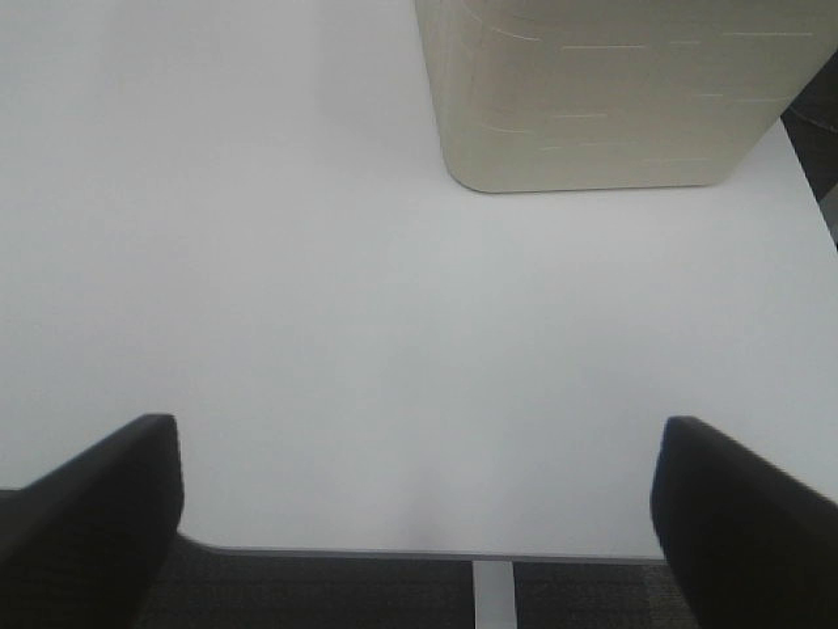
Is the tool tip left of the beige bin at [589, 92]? yes
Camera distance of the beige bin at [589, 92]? roughly 37.5 centimeters
